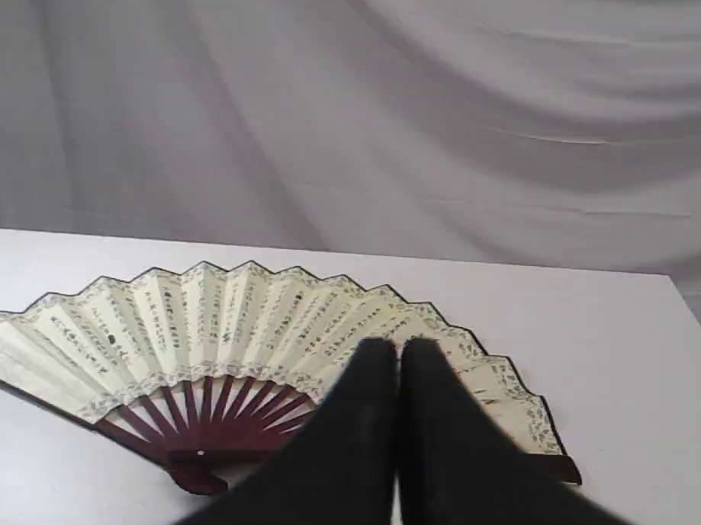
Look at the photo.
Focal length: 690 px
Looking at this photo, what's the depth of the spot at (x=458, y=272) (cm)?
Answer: Approximately 83.7 centimetres
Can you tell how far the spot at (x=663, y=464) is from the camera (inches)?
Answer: Approximately 23.2 inches
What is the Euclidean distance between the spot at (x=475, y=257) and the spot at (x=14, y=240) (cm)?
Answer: Approximately 102.3 centimetres
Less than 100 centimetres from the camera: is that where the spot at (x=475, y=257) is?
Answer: No
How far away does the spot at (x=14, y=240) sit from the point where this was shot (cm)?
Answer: Approximately 87.1 centimetres
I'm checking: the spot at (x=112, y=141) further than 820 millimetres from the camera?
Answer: Yes
